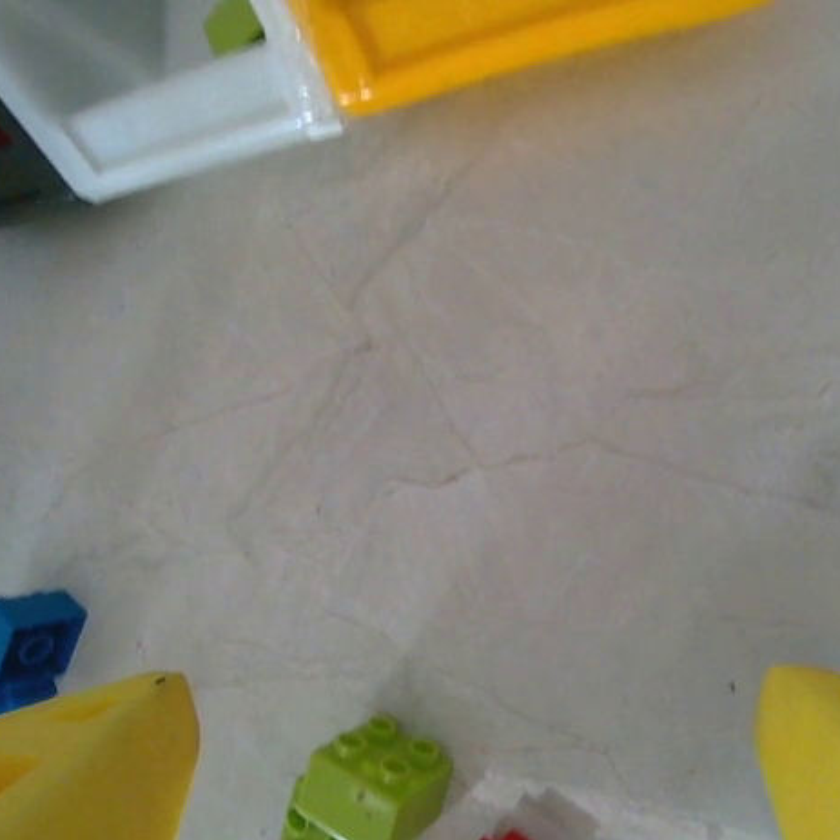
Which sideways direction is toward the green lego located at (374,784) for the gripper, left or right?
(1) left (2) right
1
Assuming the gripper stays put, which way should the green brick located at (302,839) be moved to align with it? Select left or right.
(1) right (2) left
1
